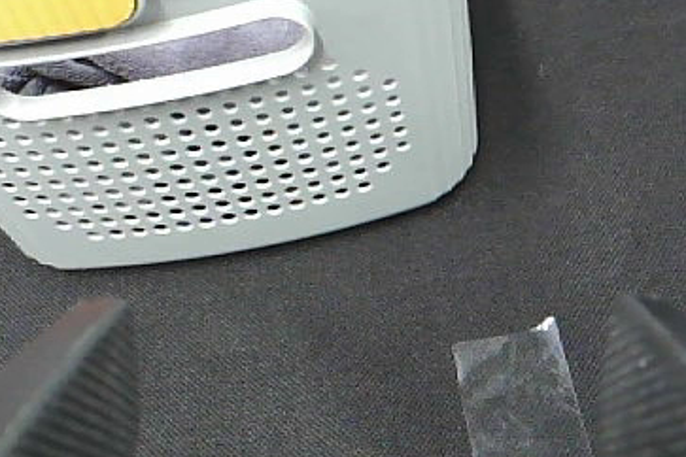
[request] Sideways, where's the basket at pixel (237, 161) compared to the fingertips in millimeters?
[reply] Left: 50 millimeters
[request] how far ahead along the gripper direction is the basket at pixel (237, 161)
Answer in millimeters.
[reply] Approx. 255 millimeters
